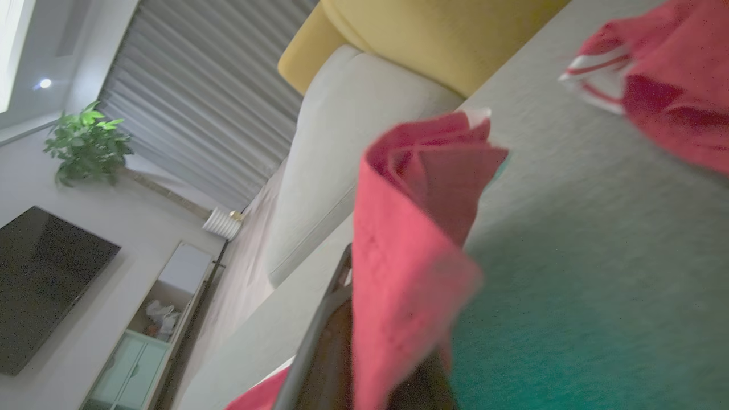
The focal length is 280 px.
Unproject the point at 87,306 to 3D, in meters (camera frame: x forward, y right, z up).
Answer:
(2.106, -2.174, -0.618)

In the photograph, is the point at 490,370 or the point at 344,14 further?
the point at 344,14

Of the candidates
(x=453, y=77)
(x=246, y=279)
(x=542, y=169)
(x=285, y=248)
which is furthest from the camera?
(x=246, y=279)

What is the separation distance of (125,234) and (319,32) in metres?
2.630

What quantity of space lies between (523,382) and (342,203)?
0.440 metres

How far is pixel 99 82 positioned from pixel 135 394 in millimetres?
3353

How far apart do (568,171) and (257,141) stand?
155.96 inches

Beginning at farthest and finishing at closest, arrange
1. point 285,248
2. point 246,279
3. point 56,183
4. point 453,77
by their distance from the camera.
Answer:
point 56,183
point 246,279
point 285,248
point 453,77

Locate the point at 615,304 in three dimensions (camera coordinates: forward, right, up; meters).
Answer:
(0.109, 0.100, -0.031)

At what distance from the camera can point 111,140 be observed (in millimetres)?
2736

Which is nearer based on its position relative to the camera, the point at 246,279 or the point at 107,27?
the point at 246,279

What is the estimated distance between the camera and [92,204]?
104.42 inches

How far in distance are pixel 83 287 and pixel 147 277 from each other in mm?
506

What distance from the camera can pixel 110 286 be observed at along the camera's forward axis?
2318 millimetres

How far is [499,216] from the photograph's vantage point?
0.563 ft

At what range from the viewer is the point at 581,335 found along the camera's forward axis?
11.2cm

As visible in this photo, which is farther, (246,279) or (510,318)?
(246,279)

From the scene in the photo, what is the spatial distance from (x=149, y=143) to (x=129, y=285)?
1975 millimetres

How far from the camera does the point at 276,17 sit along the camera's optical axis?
9.669 ft

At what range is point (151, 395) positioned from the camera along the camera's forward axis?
69.49 inches

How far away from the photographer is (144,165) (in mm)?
3415

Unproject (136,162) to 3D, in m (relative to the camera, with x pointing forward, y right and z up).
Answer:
(3.379, -2.810, 0.812)

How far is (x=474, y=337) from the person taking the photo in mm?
144
